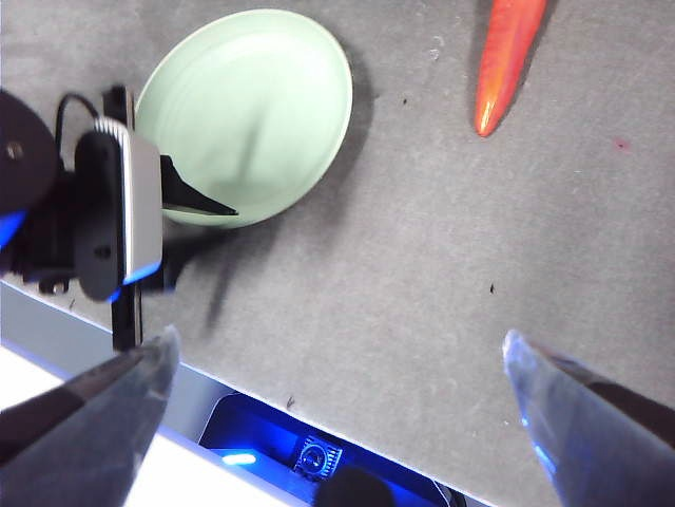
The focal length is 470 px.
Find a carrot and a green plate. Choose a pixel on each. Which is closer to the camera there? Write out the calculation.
Carrot: at (514, 18), depth ~ 33.9 cm
Green plate: at (247, 102), depth ~ 41.8 cm
Compare the depths: 33.9 < 41.8
Closer to the camera: carrot
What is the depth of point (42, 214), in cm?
23.1
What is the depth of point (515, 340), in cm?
12.8
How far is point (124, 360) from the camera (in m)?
0.108
